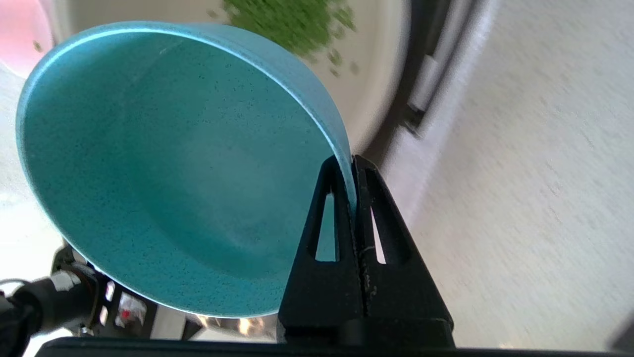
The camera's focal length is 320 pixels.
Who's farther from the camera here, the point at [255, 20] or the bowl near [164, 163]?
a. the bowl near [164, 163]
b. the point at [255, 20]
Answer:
b
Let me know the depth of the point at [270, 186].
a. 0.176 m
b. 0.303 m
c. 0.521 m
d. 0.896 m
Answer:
a
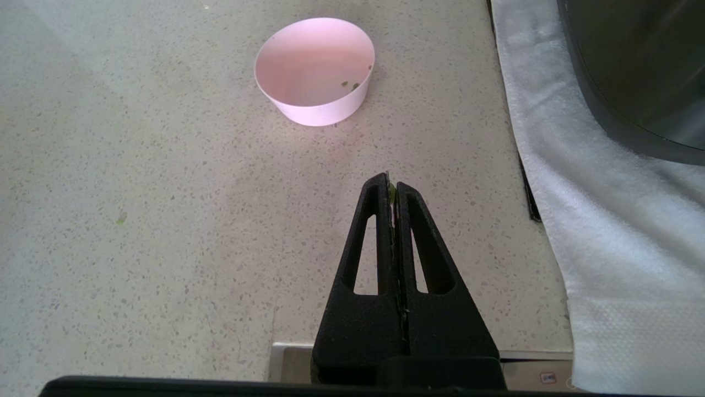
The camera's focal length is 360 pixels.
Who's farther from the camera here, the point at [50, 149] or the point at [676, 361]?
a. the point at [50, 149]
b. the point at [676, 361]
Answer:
a
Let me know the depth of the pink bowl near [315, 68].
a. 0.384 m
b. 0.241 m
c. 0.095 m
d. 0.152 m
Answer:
a
